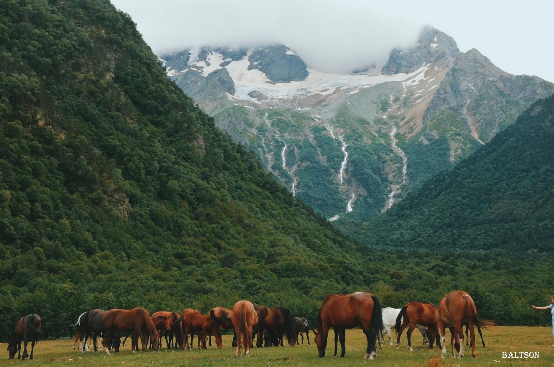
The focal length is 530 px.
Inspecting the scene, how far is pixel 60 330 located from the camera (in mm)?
68812

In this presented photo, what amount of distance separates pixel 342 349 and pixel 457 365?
7093 millimetres

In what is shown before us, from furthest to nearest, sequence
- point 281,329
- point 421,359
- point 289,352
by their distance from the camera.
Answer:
point 281,329 → point 289,352 → point 421,359

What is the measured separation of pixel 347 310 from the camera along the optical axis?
92.0 ft

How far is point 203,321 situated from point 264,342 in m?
5.46

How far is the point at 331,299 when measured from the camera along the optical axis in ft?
95.5

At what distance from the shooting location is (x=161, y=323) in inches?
1625

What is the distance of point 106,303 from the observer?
73.9m

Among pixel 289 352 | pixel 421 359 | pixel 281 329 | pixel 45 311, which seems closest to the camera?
pixel 421 359

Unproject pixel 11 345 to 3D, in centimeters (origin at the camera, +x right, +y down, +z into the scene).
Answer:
(-1805, 1104, 3634)

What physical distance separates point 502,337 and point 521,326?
34234 mm

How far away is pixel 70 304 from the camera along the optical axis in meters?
70.4

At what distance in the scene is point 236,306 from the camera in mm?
33469

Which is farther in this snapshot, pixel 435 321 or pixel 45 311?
pixel 45 311

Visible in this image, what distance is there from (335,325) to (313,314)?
4977cm

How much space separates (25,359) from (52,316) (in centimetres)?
3687

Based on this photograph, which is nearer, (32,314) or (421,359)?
(421,359)

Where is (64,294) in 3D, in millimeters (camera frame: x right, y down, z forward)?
(-29162, 15243, 73188)

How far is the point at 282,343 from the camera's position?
41.3m

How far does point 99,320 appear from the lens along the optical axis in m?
36.9

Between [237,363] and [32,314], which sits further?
[32,314]

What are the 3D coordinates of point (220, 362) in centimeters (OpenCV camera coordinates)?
(-307, 964, 2875)

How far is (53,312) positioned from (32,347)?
36.7 metres
